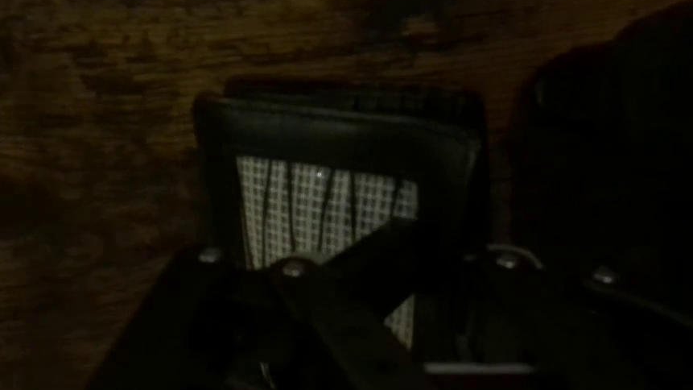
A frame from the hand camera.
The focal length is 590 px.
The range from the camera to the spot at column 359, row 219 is 0.161m.
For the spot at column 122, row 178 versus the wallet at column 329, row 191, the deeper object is the spot at column 122, row 178.
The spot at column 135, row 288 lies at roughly 0.225m from the camera.
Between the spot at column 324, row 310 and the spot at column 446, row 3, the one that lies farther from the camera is the spot at column 446, row 3.
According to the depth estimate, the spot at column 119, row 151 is 0.206m from the camera.
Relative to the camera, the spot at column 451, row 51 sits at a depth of 0.203m.
